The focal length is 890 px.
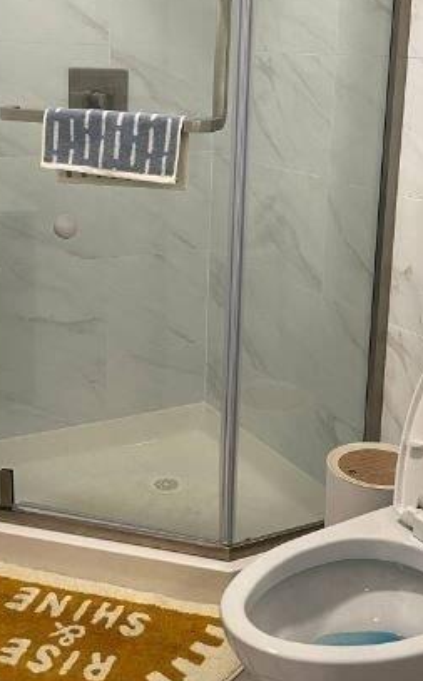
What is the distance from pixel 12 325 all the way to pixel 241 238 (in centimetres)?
71

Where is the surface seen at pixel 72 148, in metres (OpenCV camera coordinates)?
(-0.33, -0.46, 2.06)

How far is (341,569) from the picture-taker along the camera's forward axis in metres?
1.71

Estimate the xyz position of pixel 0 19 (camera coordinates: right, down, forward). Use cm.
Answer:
(-51, -78, 207)

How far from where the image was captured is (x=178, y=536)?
223 cm

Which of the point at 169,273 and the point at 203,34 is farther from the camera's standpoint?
the point at 169,273

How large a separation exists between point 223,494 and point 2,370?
67 centimetres

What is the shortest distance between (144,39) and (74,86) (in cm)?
22

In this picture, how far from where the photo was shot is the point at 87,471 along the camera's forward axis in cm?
242

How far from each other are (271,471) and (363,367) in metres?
0.36

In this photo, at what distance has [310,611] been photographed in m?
1.69

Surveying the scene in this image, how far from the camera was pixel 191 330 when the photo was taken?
2.49m

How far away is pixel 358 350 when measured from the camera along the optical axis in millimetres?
2367

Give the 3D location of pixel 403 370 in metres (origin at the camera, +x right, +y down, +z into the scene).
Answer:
(0.48, 0.07, 2.31)

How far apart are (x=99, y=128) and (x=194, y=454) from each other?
0.89 meters

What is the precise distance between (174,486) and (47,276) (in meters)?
0.64

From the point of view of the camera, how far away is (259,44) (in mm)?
1937

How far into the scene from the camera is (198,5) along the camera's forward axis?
2.08m

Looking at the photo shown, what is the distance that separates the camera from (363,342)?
2.36 m

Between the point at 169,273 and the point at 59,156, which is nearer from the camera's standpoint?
the point at 59,156
